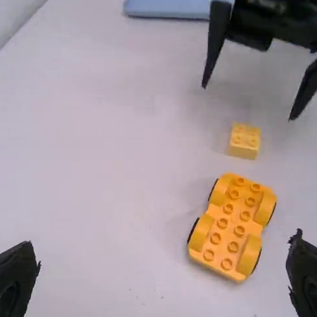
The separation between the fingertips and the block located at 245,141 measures 22.2 cm.
